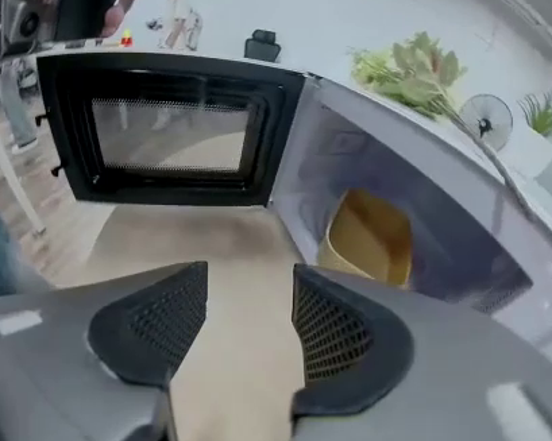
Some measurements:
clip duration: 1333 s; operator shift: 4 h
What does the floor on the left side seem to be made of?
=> Wood or wood-look planks
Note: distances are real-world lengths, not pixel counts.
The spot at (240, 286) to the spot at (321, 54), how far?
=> ~3158 mm.
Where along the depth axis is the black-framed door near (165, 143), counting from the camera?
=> ~256 mm.
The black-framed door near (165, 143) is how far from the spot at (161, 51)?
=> ~131 mm.
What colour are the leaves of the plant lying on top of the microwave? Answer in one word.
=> Green
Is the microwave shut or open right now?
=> The microwave is open.
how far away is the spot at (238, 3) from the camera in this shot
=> ~1849 mm.
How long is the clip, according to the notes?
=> 1333 s
